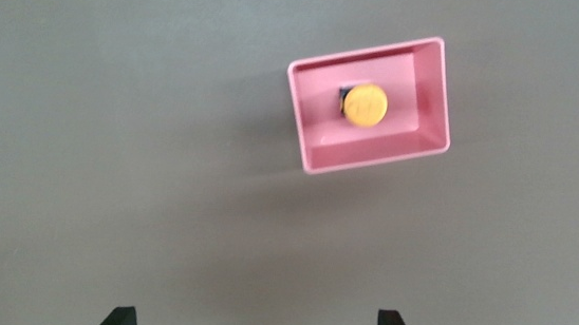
**Question:** Does the yellow button near [363, 103] lie more than 30cm away from the gripper's fingertips in a direct line? Return a boolean.
**Answer:** false

**Question:** In the frame, is the pink bin near [413, 130] right or left of the jaws?
**Answer:** right

**Question:** To narrow the gap to the pink bin near [413, 130], which vertical direction should the gripper move in the picture?
**Answer:** up

